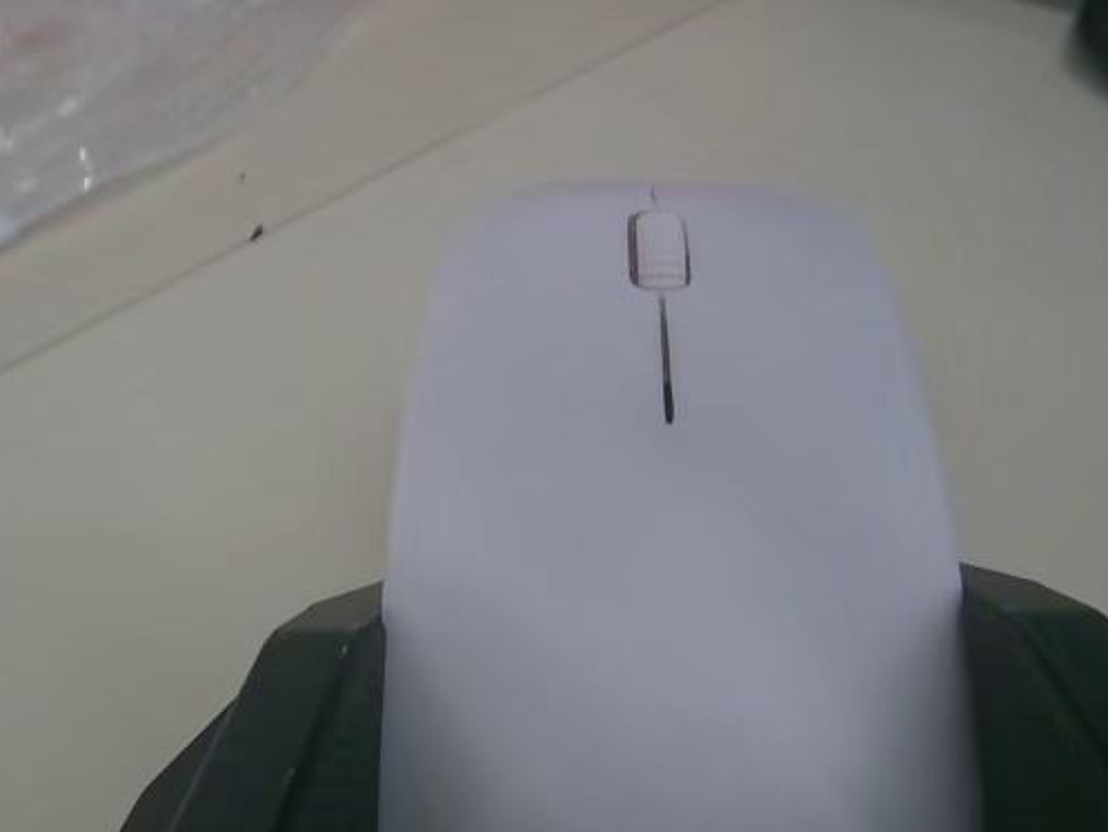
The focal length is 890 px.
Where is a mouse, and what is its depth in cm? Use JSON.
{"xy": [679, 770], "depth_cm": 7.5}
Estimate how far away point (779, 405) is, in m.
0.095
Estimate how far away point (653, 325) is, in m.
0.102
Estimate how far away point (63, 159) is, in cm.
28.0
